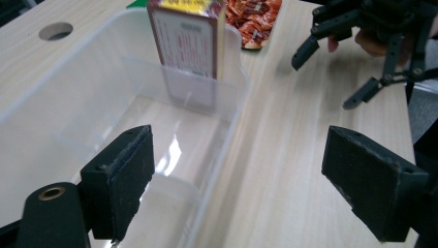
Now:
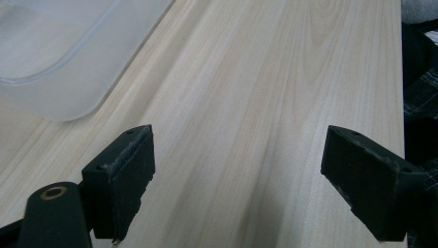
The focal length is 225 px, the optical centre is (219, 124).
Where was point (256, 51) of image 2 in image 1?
[294, 207]
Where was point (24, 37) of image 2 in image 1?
hidden
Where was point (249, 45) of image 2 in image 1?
[287, 201]
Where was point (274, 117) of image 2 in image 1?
out of view
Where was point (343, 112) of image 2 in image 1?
out of view
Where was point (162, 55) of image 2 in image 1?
[215, 215]
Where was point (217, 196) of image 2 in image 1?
out of view
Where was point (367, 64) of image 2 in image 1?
hidden
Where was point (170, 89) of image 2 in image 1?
out of view
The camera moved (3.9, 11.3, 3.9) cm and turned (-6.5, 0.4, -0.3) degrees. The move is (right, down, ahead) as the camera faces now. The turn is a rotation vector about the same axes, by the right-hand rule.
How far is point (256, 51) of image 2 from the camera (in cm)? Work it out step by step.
Match in image 1: (294, 207)
Lens distortion: small
Corrected for the turn = (294, 207) rotated by (6.5, -0.4, 0.3) degrees = (289, 179)
Parallax in y = 179 - 51 = 128 px
Pixels from centre = 179 - 124 = 55 px
Depth = (focal length * move down - pixels from centre * move ahead) / parallax = (225 * 11.3 - 55 * 3.9) / 128 = (2542.5 - 214.5) / 128 = 2328 / 128 = 18.2 cm
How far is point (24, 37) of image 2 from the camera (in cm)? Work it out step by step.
Match in image 1: hidden, so can't triangulate
Estimated depth ≈ 17.6 cm
